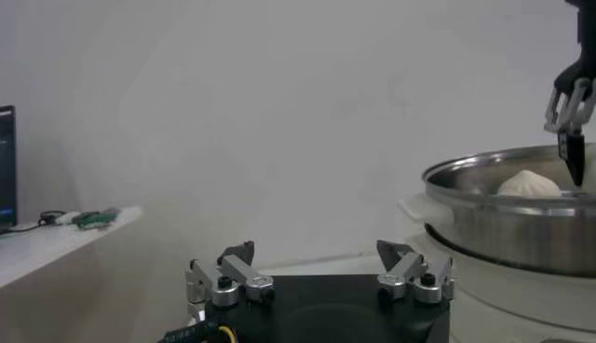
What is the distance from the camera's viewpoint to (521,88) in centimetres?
62.3

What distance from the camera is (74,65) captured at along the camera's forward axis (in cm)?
67.5

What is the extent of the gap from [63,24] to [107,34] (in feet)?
0.327

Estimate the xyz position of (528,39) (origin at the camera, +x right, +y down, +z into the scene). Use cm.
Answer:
(45.6, -27.0, 60.6)

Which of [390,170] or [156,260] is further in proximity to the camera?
[156,260]

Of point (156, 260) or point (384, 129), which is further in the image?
point (156, 260)

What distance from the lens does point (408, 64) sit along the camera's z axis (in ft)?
2.064

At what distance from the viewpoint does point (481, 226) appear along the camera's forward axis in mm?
310

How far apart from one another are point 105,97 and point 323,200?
54.4 cm

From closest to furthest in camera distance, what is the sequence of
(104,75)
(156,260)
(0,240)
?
1. (0,240)
2. (104,75)
3. (156,260)

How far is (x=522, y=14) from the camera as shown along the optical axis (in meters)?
0.600

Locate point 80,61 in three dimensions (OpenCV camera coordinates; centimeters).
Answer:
(-49.0, -25.1, 67.2)

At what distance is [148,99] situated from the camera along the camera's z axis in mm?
677

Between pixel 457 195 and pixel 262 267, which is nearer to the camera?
pixel 457 195

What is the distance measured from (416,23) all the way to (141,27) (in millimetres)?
580

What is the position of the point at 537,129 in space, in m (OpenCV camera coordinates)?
(0.497, -0.095, 0.636)

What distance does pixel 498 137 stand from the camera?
0.644 meters

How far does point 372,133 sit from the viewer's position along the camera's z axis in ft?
2.162

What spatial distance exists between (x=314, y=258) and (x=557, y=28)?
69.2cm

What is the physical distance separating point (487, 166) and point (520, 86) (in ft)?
0.832

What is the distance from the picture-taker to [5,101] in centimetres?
70.0

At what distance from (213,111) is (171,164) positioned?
159 mm

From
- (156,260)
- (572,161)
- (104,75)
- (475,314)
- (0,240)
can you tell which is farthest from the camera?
(156,260)
